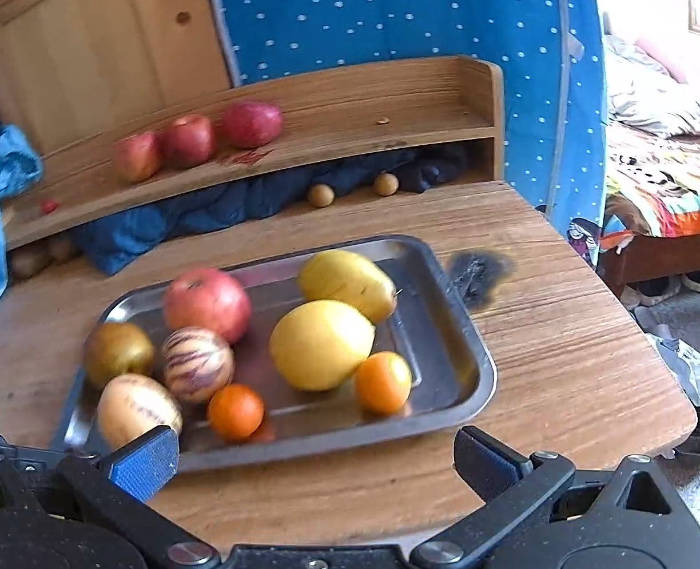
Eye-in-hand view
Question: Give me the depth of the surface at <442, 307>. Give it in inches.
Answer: about 11.9 in

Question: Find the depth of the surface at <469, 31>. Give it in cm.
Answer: about 46.4 cm

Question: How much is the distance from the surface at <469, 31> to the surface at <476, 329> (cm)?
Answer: about 41.2 cm

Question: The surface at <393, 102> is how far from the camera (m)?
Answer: about 0.512 m

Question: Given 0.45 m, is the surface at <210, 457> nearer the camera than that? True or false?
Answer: true

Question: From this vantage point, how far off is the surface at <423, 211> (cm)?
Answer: about 44.1 cm

